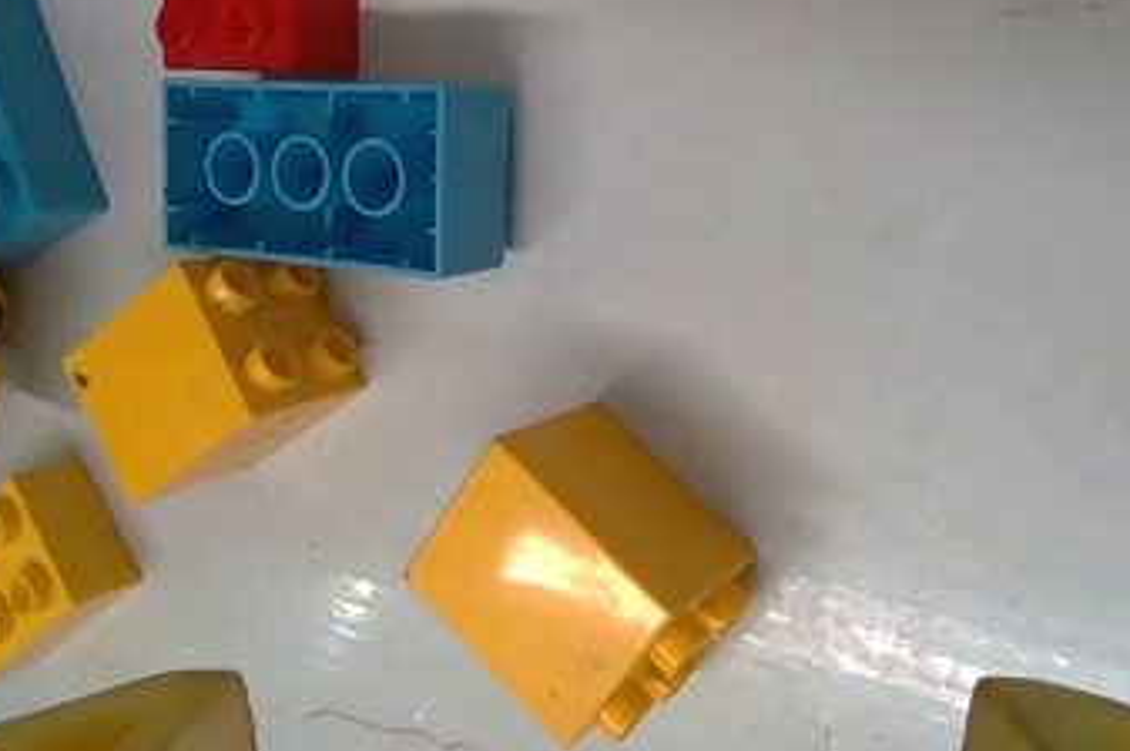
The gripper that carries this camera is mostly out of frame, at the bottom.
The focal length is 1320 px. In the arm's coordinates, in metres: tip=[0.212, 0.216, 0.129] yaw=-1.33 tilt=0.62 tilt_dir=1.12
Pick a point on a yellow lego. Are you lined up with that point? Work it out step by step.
Yellow lego: pixel (581, 571)
Spot straight below the gripper: (986, 437)
Gap right in the image ≈ -0.051 m
Gap up in the image ≈ -0.019 m
Image right, in the arm's axes = (cos(yaw), sin(yaw)) = (cos(-1.33), sin(-1.33)) = (0.238, -0.971)
Image up, in the arm's axes = (-sin(yaw), cos(yaw)) = (0.971, 0.238)
Move = gap right × image right + gap up × image up = -0.051 × (0.238, -0.971) + (-0.019) × (0.971, 0.238) = (-0.031, 0.045) m
Target = tip + move = (0.212, 0.216) + (-0.031, 0.045) = (0.181, 0.261) m
Length of the move = √((-0.031)² + 0.045²) = 0.055 m
Lined up (within 0.02 m)? 0.055 ≥ 0.02, so no
